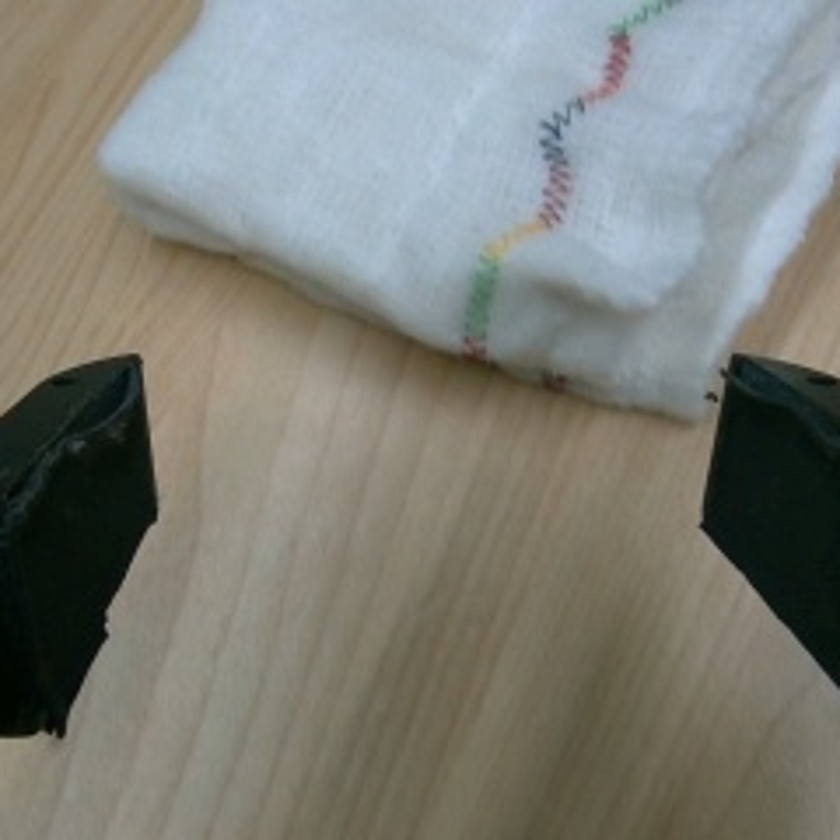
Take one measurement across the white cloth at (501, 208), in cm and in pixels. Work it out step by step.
Physical size ≈ 14.4 cm
Edge pixels: (124, 208), (813, 208)
Apparent size = 813 − 124 = 689 px
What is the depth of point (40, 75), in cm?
22.4
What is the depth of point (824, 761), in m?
0.12
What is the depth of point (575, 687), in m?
0.13
